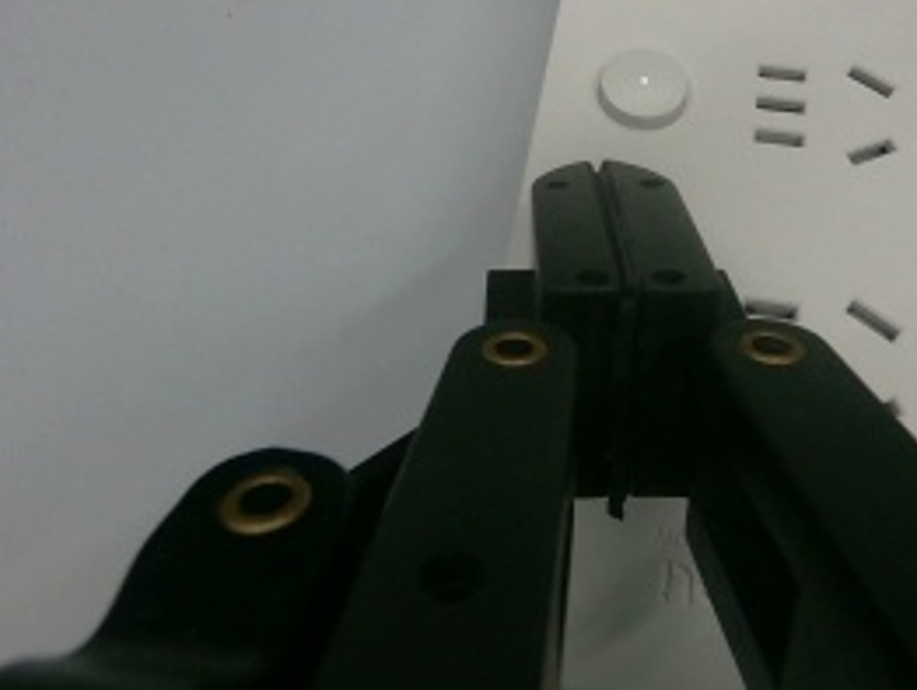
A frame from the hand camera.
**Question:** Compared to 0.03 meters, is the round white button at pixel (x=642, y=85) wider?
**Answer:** no

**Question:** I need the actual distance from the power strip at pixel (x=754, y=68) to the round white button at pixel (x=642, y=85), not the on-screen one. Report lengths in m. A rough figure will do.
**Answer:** About 0.02 meters apart.

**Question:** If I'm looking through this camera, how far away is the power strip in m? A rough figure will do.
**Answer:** 0.13 meters.

